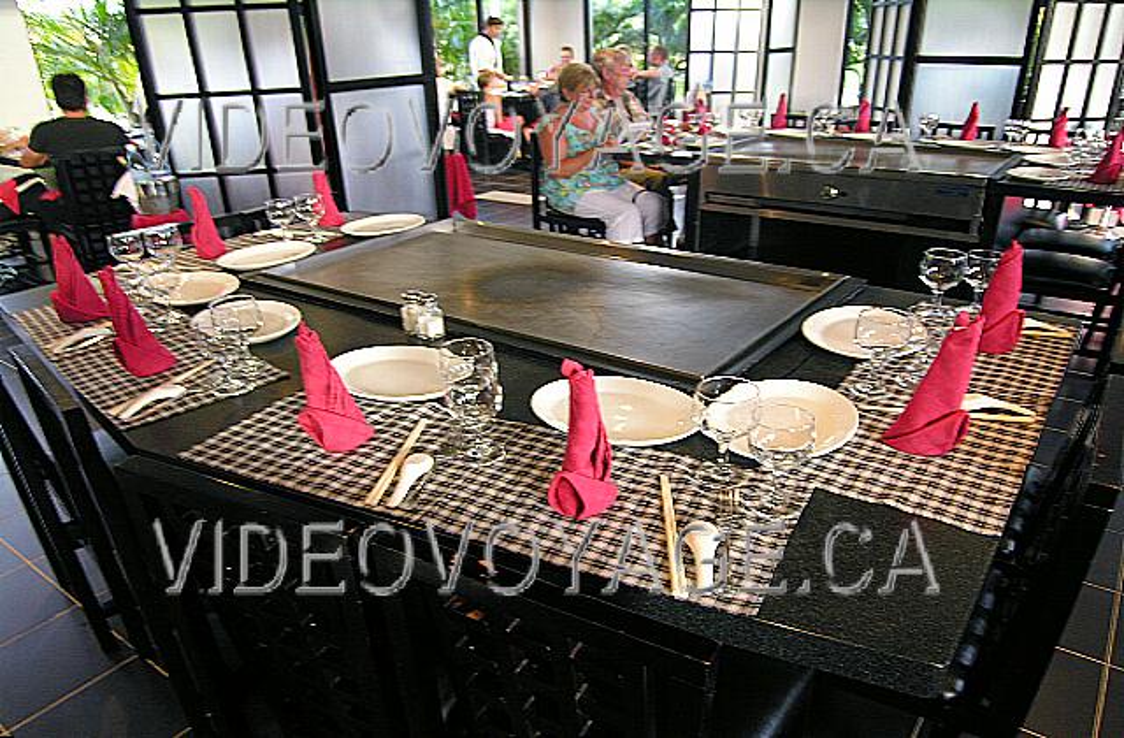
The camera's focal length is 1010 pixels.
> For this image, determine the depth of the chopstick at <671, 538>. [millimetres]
1236 mm.
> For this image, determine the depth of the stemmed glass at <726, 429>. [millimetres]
1412 mm.
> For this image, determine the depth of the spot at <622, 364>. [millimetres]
1672 mm.
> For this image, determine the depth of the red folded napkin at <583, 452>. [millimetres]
1318 mm.
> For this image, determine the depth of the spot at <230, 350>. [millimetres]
1732 mm.
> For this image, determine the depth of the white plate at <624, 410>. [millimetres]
1558 mm.
